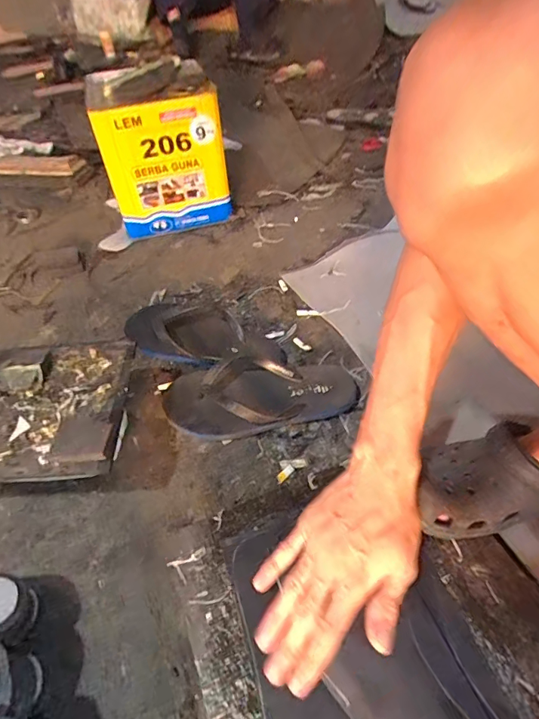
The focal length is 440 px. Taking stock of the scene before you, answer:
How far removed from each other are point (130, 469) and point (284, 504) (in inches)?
8.43

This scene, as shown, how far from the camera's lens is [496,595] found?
0.397m

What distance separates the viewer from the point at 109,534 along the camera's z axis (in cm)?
50.7

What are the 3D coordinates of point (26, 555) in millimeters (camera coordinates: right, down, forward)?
(-275, 221, 494)

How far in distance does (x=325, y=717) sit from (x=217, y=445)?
1.011 feet

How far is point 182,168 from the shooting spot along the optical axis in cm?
89.0

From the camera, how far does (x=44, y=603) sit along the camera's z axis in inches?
17.81

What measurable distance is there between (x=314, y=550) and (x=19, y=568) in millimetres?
335

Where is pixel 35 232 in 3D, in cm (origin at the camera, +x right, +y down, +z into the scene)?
(-54.6, -29.4, 101.8)

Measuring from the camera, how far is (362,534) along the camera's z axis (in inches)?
15.09

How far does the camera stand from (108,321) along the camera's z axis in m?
0.754

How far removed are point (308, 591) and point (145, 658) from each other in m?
0.185

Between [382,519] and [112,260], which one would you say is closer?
[382,519]

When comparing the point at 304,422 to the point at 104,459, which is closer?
the point at 104,459

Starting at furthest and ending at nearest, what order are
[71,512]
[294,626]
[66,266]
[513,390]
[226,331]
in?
[66,266]
[226,331]
[513,390]
[71,512]
[294,626]

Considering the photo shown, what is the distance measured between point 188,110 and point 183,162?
0.323 feet

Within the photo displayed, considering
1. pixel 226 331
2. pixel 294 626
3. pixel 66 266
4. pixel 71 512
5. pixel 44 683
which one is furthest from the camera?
pixel 66 266

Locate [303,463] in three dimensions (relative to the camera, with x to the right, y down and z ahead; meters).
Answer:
(0.043, 0.131, 0.554)

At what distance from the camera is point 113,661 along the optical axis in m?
0.423

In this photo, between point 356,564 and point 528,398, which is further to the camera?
point 528,398

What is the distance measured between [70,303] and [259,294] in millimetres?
341

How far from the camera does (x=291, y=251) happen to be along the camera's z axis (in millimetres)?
881

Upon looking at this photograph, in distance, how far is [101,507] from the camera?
529 mm
